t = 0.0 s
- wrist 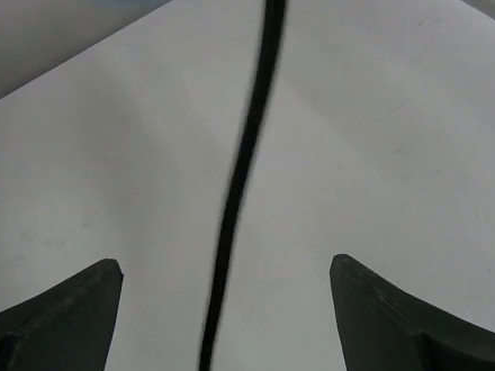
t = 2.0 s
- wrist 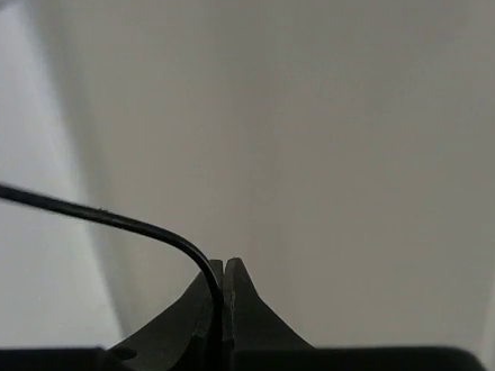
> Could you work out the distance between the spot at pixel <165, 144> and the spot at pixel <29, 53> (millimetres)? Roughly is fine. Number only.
189
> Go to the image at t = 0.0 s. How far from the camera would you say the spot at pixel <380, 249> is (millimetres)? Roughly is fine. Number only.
418
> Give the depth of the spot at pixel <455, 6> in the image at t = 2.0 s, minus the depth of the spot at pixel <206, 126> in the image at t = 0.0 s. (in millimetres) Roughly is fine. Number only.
-140
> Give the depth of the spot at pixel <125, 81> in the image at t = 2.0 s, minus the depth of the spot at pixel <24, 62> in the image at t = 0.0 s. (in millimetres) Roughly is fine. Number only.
-146
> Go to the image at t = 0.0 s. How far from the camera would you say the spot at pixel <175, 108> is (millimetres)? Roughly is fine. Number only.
563
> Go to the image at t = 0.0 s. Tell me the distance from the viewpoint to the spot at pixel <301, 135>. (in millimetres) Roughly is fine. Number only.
505
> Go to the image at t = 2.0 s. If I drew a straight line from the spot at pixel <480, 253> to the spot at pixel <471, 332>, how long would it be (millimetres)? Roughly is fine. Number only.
119
